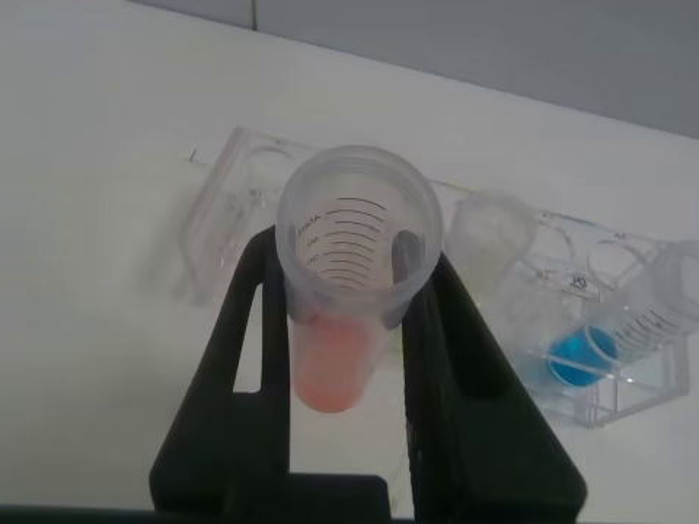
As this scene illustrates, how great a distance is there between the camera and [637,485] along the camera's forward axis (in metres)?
0.262

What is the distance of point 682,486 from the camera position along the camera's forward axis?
26.5 cm

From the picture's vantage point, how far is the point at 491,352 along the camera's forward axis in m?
0.086

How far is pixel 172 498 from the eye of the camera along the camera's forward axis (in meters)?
0.062

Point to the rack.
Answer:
[568, 315]

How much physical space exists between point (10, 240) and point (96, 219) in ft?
0.181

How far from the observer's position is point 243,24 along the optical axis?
40.1 cm

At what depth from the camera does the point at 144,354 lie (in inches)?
10.27

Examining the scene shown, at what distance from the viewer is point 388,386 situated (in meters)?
0.269

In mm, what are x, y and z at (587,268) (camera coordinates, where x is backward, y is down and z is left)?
(-324, 4, -154)

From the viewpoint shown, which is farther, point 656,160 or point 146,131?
point 656,160

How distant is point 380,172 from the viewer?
10.3 cm

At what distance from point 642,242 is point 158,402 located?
1.090 feet

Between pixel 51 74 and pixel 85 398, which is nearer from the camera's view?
pixel 85 398

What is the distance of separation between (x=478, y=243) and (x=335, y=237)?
8.5cm

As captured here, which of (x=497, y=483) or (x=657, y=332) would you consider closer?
(x=497, y=483)

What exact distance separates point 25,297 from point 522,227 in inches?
10.89

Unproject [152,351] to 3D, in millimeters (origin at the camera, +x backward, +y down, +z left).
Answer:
(-262, 52, 114)
